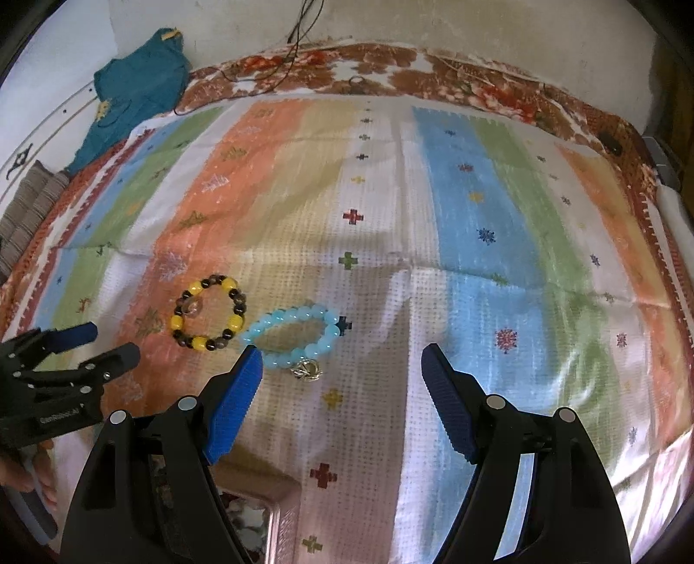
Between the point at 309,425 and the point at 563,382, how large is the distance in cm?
21.9

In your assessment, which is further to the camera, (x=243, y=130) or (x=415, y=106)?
(x=415, y=106)

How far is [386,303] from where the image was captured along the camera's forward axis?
0.207 meters

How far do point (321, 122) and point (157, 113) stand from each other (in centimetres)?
53.4

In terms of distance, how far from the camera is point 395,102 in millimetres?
428

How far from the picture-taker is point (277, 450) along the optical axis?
15.7 centimetres

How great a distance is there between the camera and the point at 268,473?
0.487 ft

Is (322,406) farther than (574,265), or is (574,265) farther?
(574,265)

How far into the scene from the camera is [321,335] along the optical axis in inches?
7.88

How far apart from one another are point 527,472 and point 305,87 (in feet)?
2.348

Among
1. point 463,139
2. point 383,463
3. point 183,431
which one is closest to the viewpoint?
point 183,431

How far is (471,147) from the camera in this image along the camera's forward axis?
0.343 m

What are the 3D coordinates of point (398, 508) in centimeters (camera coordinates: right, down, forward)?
(3.3, 14.1, 12.1)

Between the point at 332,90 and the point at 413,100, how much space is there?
0.176 metres

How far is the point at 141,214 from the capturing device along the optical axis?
281 millimetres

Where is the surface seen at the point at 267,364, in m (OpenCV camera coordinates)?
(-0.059, 0.061, 0.188)

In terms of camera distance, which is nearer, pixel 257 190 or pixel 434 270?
pixel 434 270

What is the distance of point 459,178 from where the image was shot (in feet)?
0.969

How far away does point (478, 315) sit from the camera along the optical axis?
20.0 centimetres

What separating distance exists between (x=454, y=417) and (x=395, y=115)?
1.515 ft

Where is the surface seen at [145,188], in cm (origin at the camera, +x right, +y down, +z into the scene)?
(-31.6, -14.9, 31.3)

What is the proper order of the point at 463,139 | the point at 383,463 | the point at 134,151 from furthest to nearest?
the point at 134,151
the point at 463,139
the point at 383,463

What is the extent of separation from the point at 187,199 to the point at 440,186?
0.317 m
